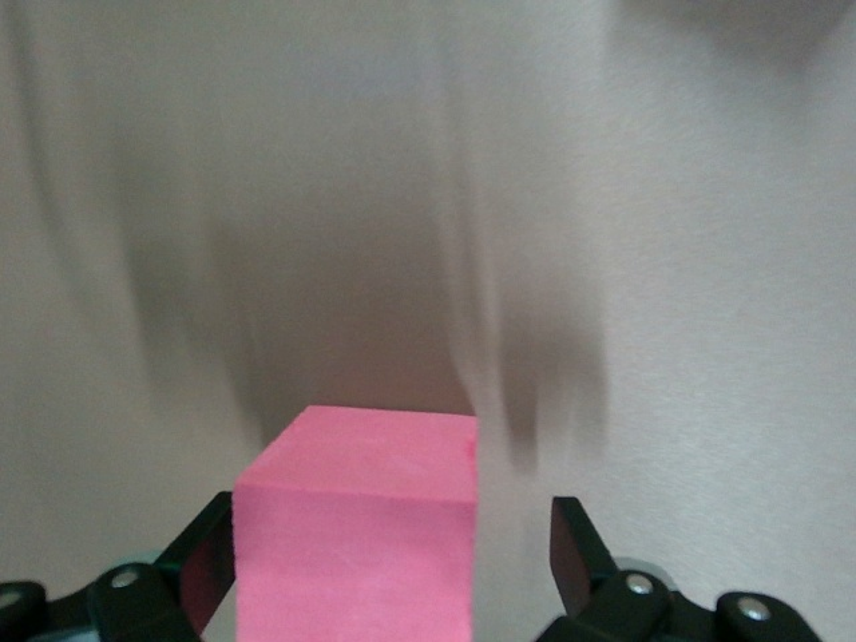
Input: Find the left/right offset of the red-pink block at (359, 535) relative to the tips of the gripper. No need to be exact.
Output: left: 7 mm
